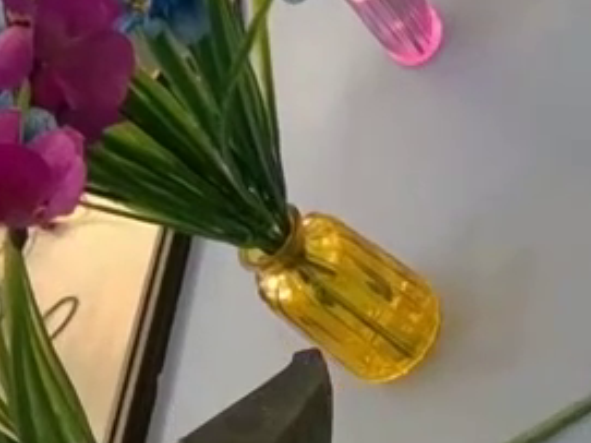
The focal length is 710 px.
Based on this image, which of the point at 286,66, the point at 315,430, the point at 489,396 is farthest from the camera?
the point at 286,66

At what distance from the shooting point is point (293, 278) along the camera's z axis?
0.328 metres

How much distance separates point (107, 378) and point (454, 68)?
0.336 meters

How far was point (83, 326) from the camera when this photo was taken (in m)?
0.606

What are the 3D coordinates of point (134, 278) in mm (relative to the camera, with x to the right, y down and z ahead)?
(-127, 47, 594)

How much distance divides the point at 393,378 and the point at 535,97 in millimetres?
188

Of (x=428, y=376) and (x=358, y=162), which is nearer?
(x=428, y=376)

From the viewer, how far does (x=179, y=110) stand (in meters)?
0.257

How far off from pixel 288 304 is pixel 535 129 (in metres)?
0.182

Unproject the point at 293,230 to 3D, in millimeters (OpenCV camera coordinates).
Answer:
(0, 4, 323)

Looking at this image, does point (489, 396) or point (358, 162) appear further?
point (358, 162)

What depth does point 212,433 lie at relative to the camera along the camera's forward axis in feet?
0.256

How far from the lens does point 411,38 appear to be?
19.24 inches

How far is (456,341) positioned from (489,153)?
0.121 metres

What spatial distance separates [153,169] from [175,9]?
7.0 cm

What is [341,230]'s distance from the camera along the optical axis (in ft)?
1.107

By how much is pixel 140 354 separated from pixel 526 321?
28.2 cm

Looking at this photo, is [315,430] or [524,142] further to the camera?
[524,142]

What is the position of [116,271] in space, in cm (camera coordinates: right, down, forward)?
(-14.6, 4.3, 61.6)

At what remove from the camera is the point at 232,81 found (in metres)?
0.240

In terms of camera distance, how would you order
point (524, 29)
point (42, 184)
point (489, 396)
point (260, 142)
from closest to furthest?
1. point (42, 184)
2. point (260, 142)
3. point (489, 396)
4. point (524, 29)

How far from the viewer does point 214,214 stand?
0.284m

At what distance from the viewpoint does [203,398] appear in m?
0.466
